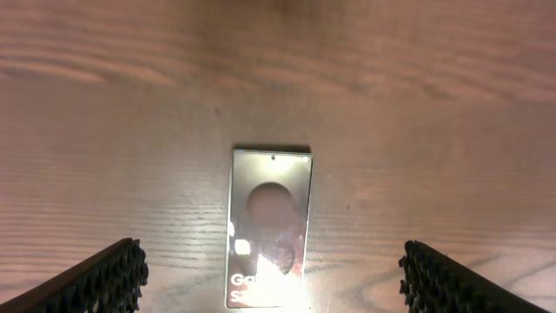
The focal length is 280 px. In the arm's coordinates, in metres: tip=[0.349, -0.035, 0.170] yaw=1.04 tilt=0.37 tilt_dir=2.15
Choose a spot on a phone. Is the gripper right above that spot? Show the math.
Phone: pixel (269, 173)
Spot straight below the gripper: (248, 170)
Error right in the image ≈ 0.020 m
Error up in the image ≈ -0.004 m
Image right, in the arm's axes = (cos(yaw), sin(yaw)) = (cos(1.04), sin(1.04)) = (0.506, 0.862)
Image up, in the arm's axes = (-sin(yaw), cos(yaw)) = (-0.862, 0.506)
Move = error right × image right + error up × image up = 0.020 × (0.506, 0.862) + (-0.004) × (-0.862, 0.506) = (0.014, 0.015) m
Target = tip + move = (0.349, -0.035) + (0.014, 0.015) = (0.363, -0.020) m
Distance to move = √(0.014² + 0.015²) = 0.021 m
Lined up (within 0.02 m)? 0.021 ≥ 0.02, so no
